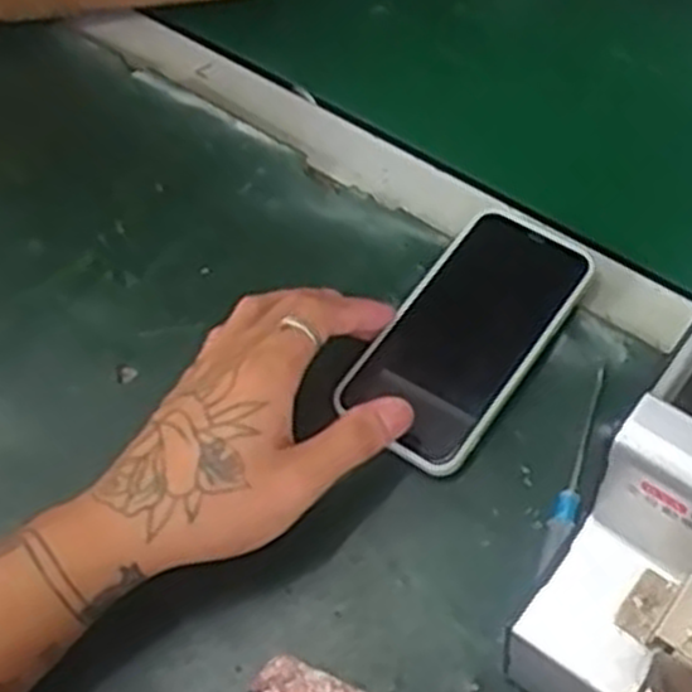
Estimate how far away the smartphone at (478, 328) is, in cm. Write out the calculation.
Edge pixels: (550, 237), (395, 454)
True span across the line of sight ≈ 13.6 cm
Apparent span = √((550 − 395)² + (454 − 237)²) = 267 px
Focal length ≈ 990 px
Depth = focal length × true span / apparent span = 990 × 13.6 / 267 = 50.4 cm
